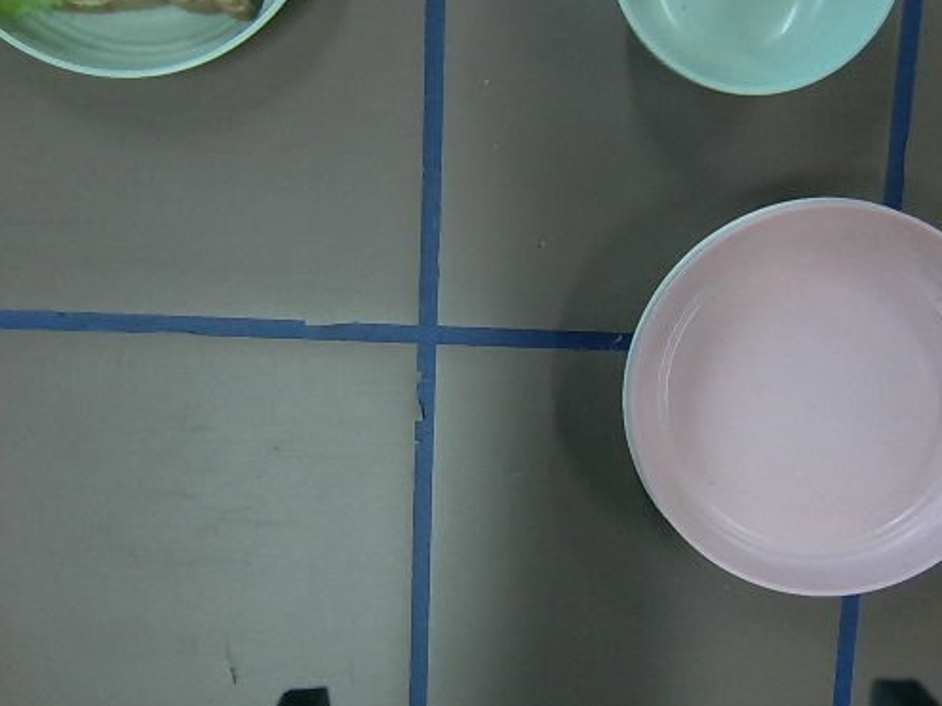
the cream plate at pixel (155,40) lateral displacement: Left 0.197 meters
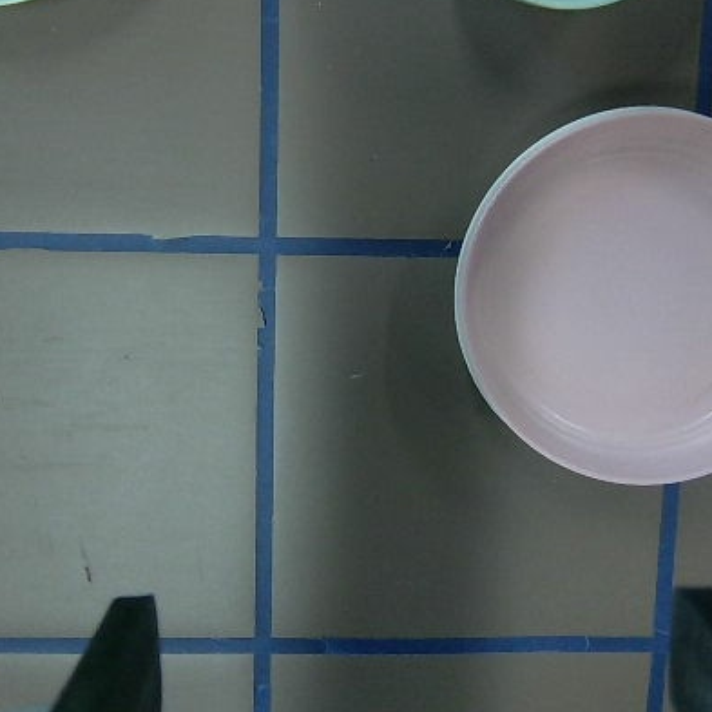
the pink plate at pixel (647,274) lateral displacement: Right 0.157 meters
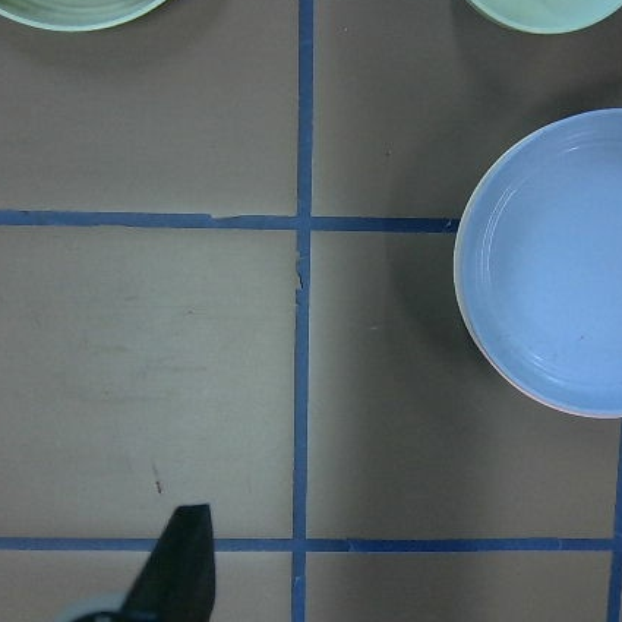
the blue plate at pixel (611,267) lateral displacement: Right 0.160 meters
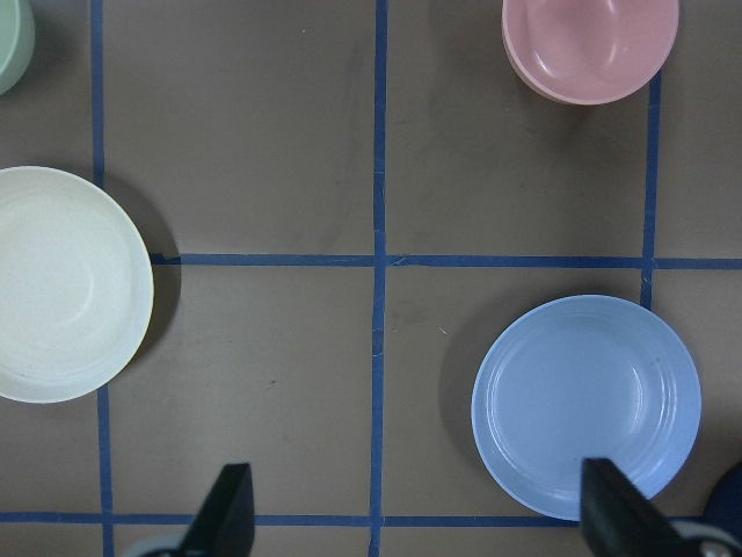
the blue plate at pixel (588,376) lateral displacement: Right 0.180 meters
